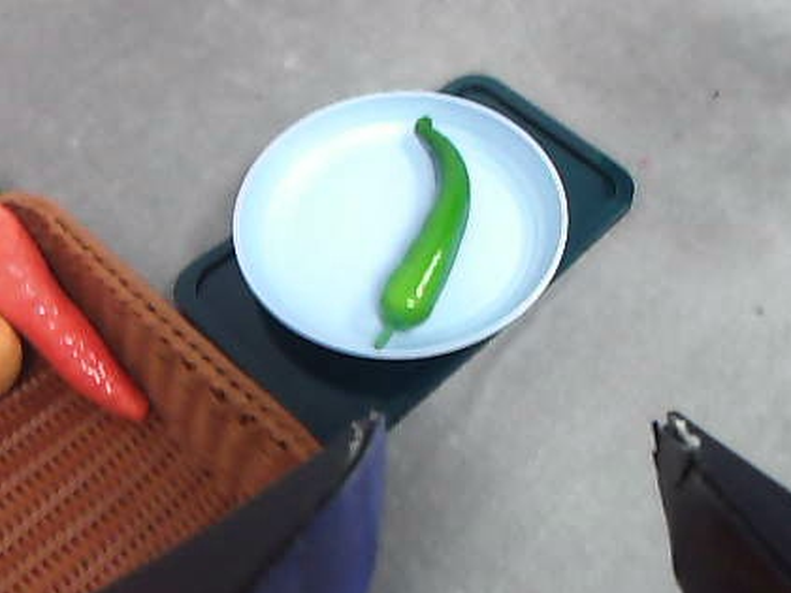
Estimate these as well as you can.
Input: Would the NumPy slice img[:, img.shape[1] // 2:] include the part of the wicker basket @ column 44, row 496?
(a) no (b) yes
Output: a
Input: Suppose the image is cut down the middle and the two halves trade places. Would the part of the wicker basket @ column 44, row 496 then sit in the left-hand half?
(a) no (b) yes
Output: a
